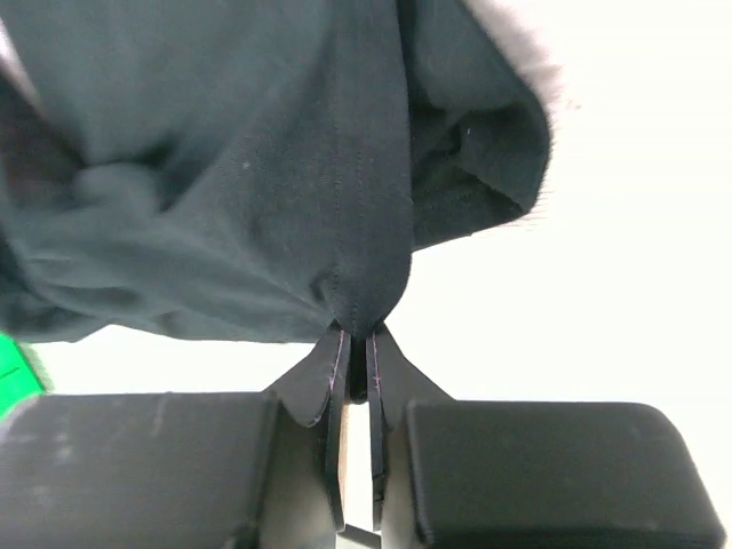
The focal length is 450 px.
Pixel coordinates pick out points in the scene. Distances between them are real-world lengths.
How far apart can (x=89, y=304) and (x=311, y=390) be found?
0.245 meters

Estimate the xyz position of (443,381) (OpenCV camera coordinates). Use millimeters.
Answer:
(40, 57, 237)

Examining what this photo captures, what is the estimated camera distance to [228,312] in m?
0.259

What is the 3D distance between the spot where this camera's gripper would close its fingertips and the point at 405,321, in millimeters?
85

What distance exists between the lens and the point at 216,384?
0.341 meters

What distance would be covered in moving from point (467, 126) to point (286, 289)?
12.2 centimetres

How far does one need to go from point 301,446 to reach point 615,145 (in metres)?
0.156

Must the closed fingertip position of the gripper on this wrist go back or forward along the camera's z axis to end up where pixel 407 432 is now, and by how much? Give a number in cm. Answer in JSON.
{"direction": "back", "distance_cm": 10.8}

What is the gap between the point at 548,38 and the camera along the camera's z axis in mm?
152

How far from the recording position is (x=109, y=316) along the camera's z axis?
0.907 feet

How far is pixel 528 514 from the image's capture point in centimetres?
3.0

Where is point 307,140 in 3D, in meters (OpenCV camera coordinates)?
(-0.025, -0.056, 0.187)

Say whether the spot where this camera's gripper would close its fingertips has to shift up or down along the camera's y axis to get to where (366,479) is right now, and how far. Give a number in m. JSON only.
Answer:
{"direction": "down", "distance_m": 0.122}

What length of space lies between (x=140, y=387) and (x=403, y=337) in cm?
28.8

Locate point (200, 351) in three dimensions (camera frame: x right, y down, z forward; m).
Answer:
(-0.123, 0.057, 0.330)

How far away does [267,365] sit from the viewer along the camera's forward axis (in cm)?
29.9

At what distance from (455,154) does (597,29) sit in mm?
60

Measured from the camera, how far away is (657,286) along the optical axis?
0.552 ft

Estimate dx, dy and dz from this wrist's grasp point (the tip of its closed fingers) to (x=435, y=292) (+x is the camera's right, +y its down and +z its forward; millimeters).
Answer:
(35, -9, 66)

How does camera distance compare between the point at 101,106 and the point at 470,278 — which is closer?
the point at 470,278

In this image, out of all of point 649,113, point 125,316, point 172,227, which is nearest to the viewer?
point 649,113

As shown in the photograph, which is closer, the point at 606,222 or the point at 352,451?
the point at 606,222

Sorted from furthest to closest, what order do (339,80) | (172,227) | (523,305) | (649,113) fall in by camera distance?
(172,227)
(523,305)
(339,80)
(649,113)

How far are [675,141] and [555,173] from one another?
1.51 inches

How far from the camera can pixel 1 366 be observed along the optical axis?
478 mm

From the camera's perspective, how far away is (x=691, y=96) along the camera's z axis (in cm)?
14.1
